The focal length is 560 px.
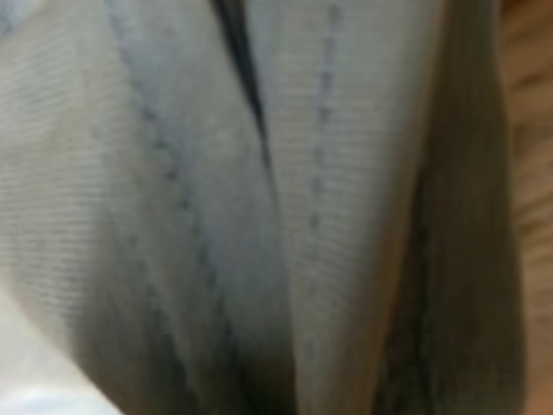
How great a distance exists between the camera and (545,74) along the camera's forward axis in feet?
0.285

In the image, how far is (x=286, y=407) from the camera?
91 mm

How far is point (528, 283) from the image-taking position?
0.374ft

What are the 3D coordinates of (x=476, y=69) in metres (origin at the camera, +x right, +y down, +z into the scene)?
(0.031, -0.021, 0.085)

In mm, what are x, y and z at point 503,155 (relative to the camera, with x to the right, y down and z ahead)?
(39, -9, 93)

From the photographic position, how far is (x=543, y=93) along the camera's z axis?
8.9 centimetres

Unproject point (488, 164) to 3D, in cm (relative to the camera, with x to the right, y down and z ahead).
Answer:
(3.6, -0.7, 9.3)

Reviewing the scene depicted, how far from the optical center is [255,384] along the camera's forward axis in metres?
0.097

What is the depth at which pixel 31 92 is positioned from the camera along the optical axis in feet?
0.367

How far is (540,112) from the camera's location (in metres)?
0.091

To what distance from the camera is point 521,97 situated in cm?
9.0

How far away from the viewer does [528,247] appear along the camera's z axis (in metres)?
0.108
